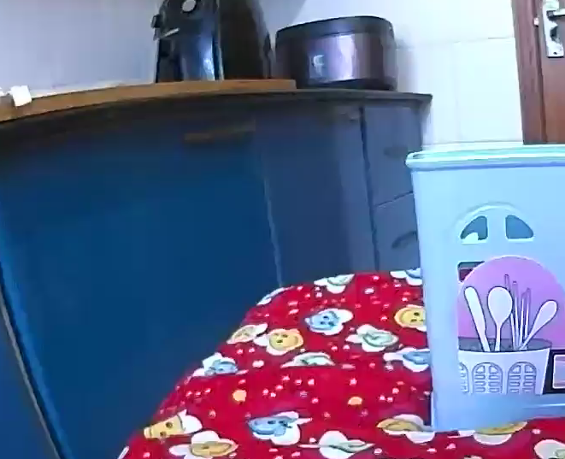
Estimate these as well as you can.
How much larger is the depth of pixel (167, 266) than that of pixel (407, 360) (m)? Just the number. 0.345
How far is pixel (150, 126) from where the picture was taken (m)? Just the number. 0.646
From where the camera is, is pixel (392, 289) the more distant one compared to pixel (162, 197)? no
depth of pixel (328, 425)
(in m) Just the number. 0.272
How far does pixel (391, 116) lie from the point of view of this shot (m)? Just the number. 1.282
I want to know how far pixel (407, 360) is from pixel (392, 289). (in m) Just the number. 0.135
